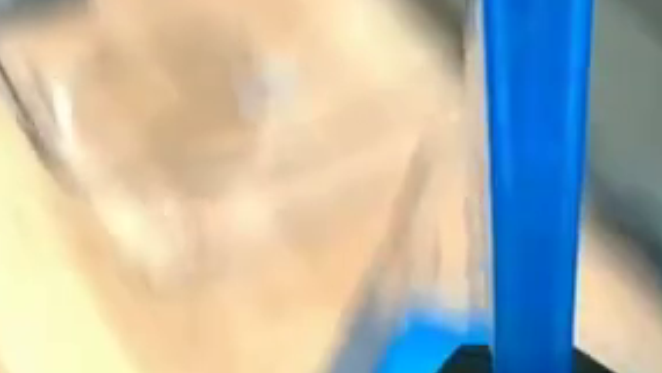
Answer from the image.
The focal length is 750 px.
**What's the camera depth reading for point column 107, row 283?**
0.384 m.

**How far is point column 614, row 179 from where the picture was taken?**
0.448 m.

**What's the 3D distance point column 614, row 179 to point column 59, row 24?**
0.340 m.

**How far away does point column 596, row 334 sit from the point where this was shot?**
0.385 m.

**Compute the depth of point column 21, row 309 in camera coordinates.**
0.373 m.

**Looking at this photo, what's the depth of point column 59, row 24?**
0.470 m.

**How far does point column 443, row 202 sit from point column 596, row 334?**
0.112 m.

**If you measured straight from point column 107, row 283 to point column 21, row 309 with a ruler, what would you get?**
0.039 m.

